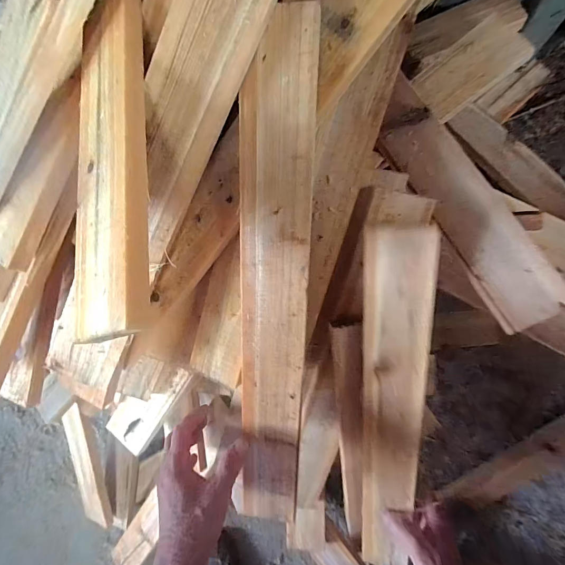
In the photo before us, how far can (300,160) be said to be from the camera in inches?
10.20

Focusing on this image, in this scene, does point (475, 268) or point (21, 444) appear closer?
point (475, 268)

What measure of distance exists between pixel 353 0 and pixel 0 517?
1.116 m

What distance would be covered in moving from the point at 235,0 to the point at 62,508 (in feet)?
3.100

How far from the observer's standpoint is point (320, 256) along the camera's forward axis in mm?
324

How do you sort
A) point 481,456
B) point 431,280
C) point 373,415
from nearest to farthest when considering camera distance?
point 431,280
point 373,415
point 481,456

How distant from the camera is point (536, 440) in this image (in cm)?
56.5

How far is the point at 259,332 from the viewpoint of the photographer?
0.312m

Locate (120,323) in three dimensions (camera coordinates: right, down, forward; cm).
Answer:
(-9.1, 2.3, 18.4)

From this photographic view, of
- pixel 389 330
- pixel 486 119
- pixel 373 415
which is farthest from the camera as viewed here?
pixel 486 119

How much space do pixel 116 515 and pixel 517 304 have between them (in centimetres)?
75.6

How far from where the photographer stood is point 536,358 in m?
0.557

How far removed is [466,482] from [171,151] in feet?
2.247

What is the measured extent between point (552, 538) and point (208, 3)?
85.0 cm

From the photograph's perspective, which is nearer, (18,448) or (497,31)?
(497,31)

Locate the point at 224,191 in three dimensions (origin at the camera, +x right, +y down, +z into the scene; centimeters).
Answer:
(-5.4, -8.5, 29.9)

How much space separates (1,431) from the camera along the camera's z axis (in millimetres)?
740

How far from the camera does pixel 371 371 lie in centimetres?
35.9

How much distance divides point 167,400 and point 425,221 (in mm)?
373

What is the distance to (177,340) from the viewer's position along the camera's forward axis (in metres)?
0.372

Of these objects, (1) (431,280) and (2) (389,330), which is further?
(2) (389,330)

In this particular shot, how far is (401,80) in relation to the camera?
1.098 ft

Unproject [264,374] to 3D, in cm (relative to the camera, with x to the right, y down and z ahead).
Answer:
(-1.8, 9.0, 32.6)
